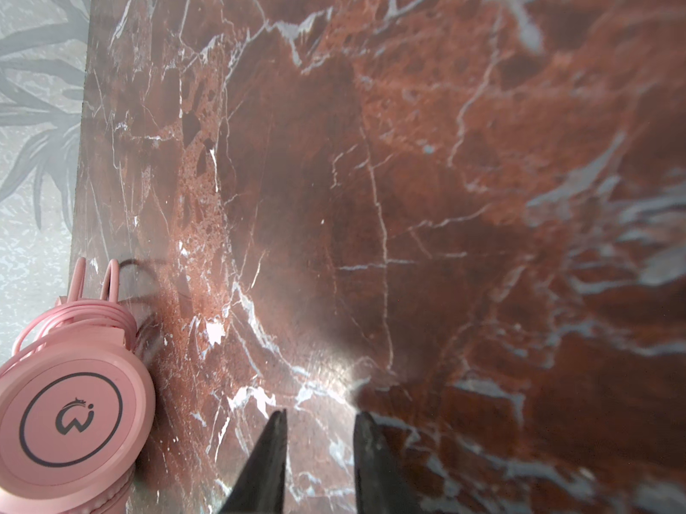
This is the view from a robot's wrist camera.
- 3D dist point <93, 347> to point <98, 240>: 23.6 centimetres.
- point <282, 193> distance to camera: 12.9 centimetres.
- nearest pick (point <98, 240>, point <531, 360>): Point <531, 360>.
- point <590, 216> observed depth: 6.7 centimetres.
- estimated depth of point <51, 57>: 45.4 centimetres.
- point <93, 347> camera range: 19.6 centimetres.
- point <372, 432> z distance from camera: 8.1 centimetres.
